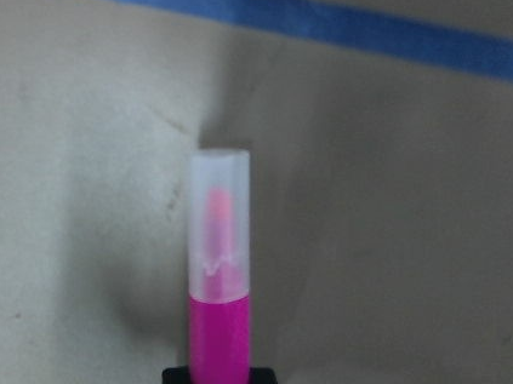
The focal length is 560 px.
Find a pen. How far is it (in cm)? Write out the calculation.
Location: (217, 235)
Opposite edges: (189, 319), (249, 319)
Span in the image = 249 - 189 = 60 px
Physical span ≈ 1.5 cm
Depth = focal length × physical span / span in the image = 560 × 1.5 / 60 = 14.0 cm
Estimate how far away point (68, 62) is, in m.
0.154
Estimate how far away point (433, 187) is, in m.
0.155
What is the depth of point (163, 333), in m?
0.168
